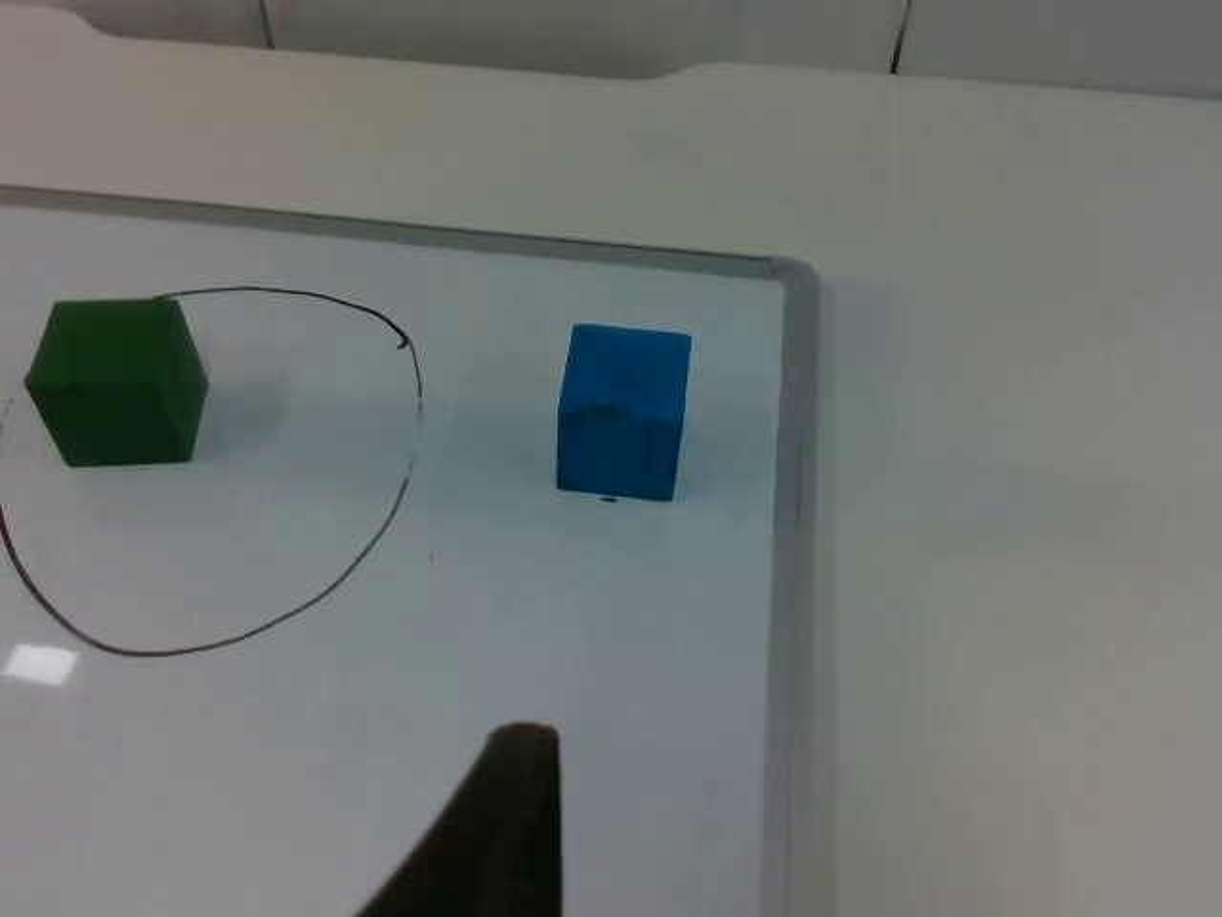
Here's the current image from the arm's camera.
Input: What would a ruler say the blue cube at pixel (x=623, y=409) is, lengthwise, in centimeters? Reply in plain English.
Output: 7.1 centimeters.
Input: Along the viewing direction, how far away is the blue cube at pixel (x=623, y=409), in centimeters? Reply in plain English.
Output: Maybe 44.5 centimeters.
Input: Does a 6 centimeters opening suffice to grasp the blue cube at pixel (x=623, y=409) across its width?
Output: Yes.
